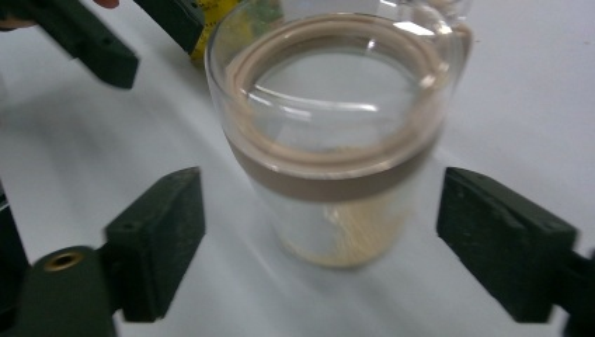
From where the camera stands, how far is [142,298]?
6.2 cm

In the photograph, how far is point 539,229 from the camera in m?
0.063

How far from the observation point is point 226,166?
0.206 meters

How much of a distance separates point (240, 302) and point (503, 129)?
18.5 cm

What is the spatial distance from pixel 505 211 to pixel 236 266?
0.436ft

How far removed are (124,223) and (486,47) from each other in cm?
27.0

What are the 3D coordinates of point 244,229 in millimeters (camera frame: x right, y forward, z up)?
(-30, 178, -36)

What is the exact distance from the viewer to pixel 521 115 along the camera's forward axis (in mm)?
192

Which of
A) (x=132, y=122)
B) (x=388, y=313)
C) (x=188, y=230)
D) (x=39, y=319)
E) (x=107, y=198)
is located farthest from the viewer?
(x=132, y=122)

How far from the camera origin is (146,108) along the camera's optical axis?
252mm

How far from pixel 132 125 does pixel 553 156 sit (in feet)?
0.946

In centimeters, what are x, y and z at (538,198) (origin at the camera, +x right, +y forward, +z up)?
(12.9, 16.1, -1.6)

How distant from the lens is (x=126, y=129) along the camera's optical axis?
0.242m

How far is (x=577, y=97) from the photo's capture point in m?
0.194

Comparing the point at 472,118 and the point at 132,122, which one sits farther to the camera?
the point at 132,122

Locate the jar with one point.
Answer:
(337,141)

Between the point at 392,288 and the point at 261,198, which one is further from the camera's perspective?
the point at 261,198

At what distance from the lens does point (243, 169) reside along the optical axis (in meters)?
0.190
